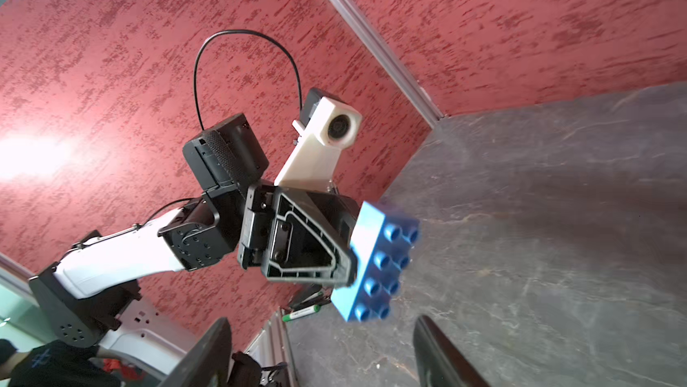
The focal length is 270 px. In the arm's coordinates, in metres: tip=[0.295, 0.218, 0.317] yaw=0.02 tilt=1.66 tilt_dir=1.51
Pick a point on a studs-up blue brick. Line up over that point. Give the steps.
Studs-up blue brick: pixel (386, 230)
Where the gripper would land: below the image
Error right in the image: about 0.028 m
Error up in the image: about 0.058 m
Image right, in the arm's axes = (cos(yaw), sin(yaw)) = (cos(0.02), sin(0.02)) = (1.000, 0.020)
Image up, in the arm's axes = (-sin(yaw), cos(yaw)) = (-0.020, 1.000)
Move = error right * image right + error up * image up = 0.028 * (1.000, 0.020) + 0.058 * (-0.020, 1.000) = (0.027, 0.059) m
Goal = tip + move = (0.295, 0.218) + (0.027, 0.059) = (0.322, 0.277) m
Length of the move = sqrt(0.027^2 + 0.059^2) = 0.065 m
Lined up before the move (within 0.02 m)? 0.065 >= 0.02, so no
